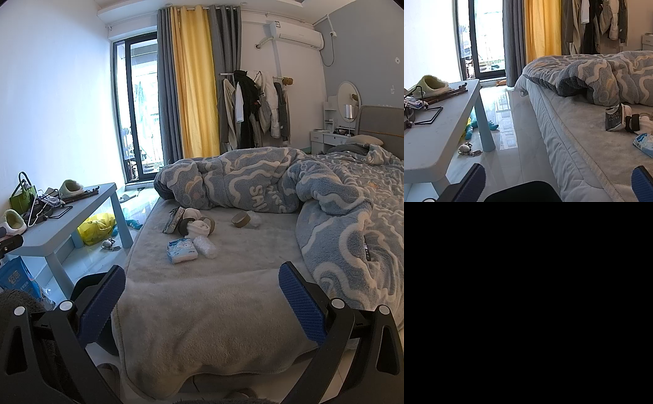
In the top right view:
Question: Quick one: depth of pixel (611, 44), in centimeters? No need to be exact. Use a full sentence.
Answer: In this image, the depth of pixel (611, 44) is roughly 222 cm.

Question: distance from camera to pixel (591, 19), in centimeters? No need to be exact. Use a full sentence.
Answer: In camera coordinates, pixel (591, 19) has a depth of 187 cm.

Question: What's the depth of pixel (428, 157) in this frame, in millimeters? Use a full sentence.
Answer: Pixel (428, 157) sits 393 mm from the camera.

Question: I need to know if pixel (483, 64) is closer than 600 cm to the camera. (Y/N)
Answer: Y.

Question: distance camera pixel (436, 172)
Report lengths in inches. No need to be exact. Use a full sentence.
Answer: The z-distance from the camera to pixel (436, 172) is 15 in.

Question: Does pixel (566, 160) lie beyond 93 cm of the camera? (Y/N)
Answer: N.

